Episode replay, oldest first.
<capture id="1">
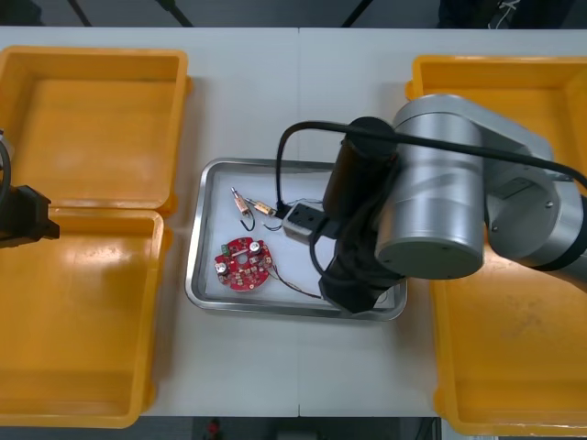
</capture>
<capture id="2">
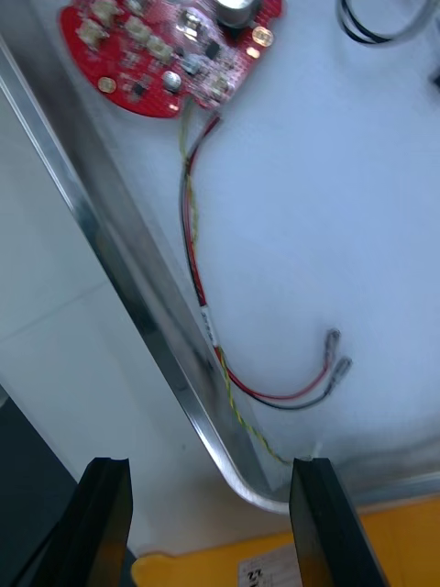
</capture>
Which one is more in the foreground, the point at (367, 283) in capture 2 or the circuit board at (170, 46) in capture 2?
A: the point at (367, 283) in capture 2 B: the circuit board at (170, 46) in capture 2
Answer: B
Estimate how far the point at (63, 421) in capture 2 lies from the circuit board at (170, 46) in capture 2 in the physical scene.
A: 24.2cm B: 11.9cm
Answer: A
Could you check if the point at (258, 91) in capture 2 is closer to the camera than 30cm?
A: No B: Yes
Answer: B
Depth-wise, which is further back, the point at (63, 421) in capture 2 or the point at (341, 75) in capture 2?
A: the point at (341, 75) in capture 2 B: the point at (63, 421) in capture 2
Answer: B
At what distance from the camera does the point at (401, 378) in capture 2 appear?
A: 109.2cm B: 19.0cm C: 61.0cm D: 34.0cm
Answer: B
